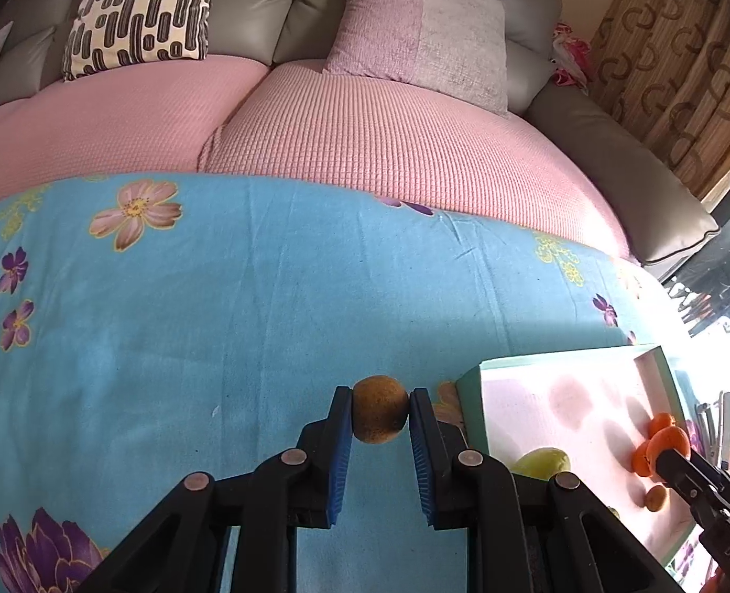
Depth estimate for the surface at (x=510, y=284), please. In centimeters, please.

27.8 cm

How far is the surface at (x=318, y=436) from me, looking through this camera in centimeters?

8.6 cm

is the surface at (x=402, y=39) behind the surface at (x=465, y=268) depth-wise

yes

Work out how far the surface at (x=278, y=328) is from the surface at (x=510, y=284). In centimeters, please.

20.9 cm

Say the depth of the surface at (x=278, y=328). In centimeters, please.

19.8 cm

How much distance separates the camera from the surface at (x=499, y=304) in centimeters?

25.9 cm

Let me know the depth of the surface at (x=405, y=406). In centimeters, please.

11.7 cm

